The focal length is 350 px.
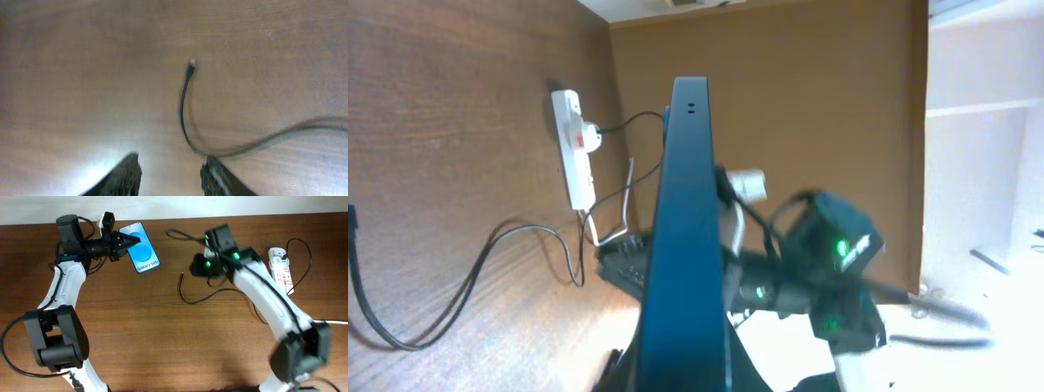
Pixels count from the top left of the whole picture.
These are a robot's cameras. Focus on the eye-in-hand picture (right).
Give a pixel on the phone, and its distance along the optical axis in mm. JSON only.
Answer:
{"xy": [686, 218], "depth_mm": 93}

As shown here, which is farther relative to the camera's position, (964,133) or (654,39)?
(964,133)

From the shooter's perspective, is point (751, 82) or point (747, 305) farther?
point (751, 82)

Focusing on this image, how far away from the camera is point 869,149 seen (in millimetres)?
913

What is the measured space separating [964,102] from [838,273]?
8.654 feet

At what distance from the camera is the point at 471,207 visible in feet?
1.254

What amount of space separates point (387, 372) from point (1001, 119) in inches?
122.22

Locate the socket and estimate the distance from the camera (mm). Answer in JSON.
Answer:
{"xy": [574, 148], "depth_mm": 589}

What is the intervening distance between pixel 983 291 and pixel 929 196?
2.821ft

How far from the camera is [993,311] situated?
2.602 meters

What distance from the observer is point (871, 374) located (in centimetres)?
37.5

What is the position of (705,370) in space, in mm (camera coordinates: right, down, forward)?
(2, 31, 64)

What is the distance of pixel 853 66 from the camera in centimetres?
88.5

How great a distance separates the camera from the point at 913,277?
0.964 meters

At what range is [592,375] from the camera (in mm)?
648

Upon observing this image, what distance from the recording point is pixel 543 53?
56.5 cm

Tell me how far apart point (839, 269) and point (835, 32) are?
0.783 metres

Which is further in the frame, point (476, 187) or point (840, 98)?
point (840, 98)

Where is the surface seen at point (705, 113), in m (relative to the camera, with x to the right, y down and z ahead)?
(0.004, -0.031, 0.133)
